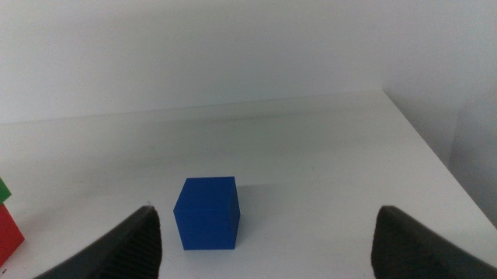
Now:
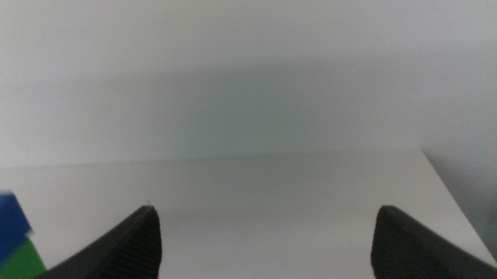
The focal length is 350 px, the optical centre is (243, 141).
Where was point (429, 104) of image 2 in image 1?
[389, 43]
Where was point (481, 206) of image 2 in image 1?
[441, 147]
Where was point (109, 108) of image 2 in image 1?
[63, 57]
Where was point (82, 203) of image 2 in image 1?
[37, 154]
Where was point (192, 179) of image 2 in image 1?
[155, 127]
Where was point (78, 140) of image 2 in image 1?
[31, 94]
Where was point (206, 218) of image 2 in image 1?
[169, 158]
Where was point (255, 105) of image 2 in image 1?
[216, 49]
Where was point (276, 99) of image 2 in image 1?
[238, 42]
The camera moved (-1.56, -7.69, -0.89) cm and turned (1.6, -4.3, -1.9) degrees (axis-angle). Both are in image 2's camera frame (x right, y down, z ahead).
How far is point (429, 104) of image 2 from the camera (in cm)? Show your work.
Match in image 1: (389, 43)
Lens distortion: small
With the camera's turn undone = (389, 43) rotated by (-1.6, 4.3, 1.9) degrees = (423, 56)
Shift in y = 56 - 104 = -48 px
Pixels from centre = 56 - 141 = -85 px
Depth = (focal length · move down - pixels from centre · move ahead) / shift = (350 · (-7.69) - (-85) · (-0.89)) / (-48) = (-2691.5 - 75.65) / (-48) = -2767.15 / (-48) = 57.6 cm
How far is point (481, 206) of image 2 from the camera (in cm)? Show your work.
Match in image 1: (441, 147)
Lens distortion: small
With the camera's turn undone = (441, 147) rotated by (-1.6, 4.3, 1.9) degrees = (477, 165)
Shift in y = 165 - 206 = -41 px
Pixels from centre = 165 - 141 = 24 px
Depth = (focal length · move down - pixels from centre · move ahead) / shift = (350 · (-7.69) - 24 · (-0.89)) / (-41) = (-2691.5 - (-21.36)) / (-41) = -2670.14 / (-41) = 65.1 cm
